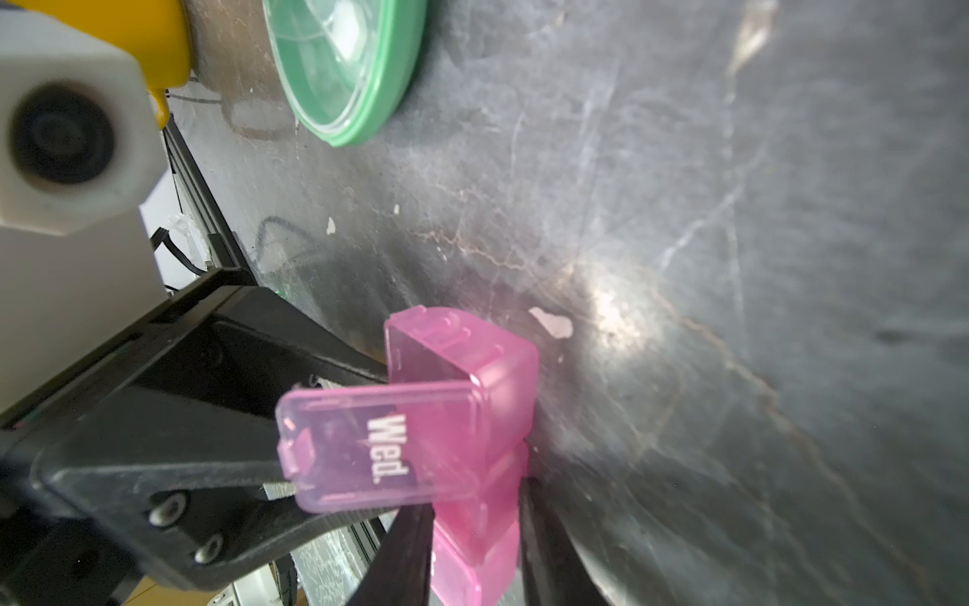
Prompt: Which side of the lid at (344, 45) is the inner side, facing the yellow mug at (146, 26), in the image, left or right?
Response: left

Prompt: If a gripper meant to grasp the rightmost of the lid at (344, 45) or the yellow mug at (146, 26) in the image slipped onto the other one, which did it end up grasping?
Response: the yellow mug

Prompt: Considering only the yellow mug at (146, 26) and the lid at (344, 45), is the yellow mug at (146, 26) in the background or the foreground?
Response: the background

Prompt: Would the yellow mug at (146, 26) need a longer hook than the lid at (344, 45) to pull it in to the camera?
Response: yes

